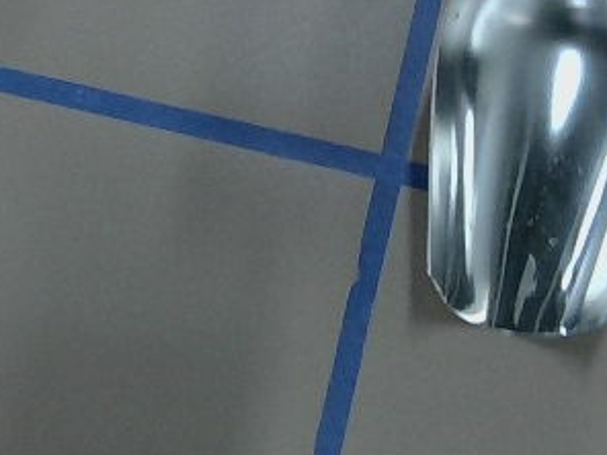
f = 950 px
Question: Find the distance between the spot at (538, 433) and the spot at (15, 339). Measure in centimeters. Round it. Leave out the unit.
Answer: 19

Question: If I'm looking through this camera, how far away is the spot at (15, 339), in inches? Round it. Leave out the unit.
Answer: 14

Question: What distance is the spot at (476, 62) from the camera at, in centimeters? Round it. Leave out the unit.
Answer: 33

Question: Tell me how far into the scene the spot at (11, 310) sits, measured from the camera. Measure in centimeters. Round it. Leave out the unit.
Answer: 35

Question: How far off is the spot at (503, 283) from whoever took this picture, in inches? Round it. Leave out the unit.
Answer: 13

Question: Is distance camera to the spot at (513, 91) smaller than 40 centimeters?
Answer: Yes

